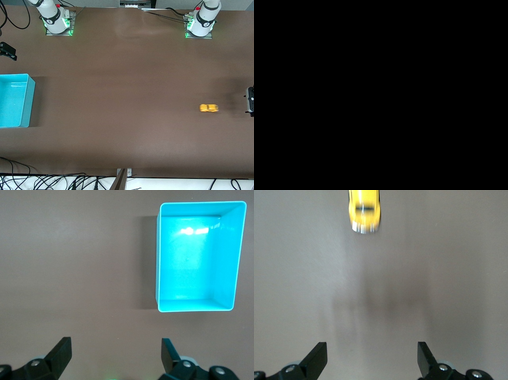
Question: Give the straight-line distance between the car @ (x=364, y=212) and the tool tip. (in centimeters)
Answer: approx. 18.4cm

